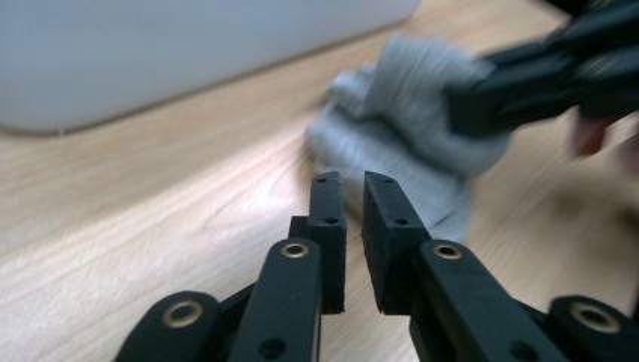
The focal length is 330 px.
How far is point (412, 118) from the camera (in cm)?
14.1
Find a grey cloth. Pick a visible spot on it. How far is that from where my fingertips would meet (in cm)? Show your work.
Where the fingertips would meet: at (347, 203), depth ≈ 11.4 cm
Grey cloth: at (380, 131), depth ≈ 15.5 cm
Forward = object depth − fingertip depth = 15.5 − 11.4 = 4.1 cm
Right of the fingertips ≈ 1.9 cm
Down from the fingertips ≈ -3.1 cm
Distance = √(forward² + right² + down²) = √(4.1² + 1.9² + (-3.1)²) = 5.5 cm
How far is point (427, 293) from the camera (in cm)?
6.5
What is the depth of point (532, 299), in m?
0.140
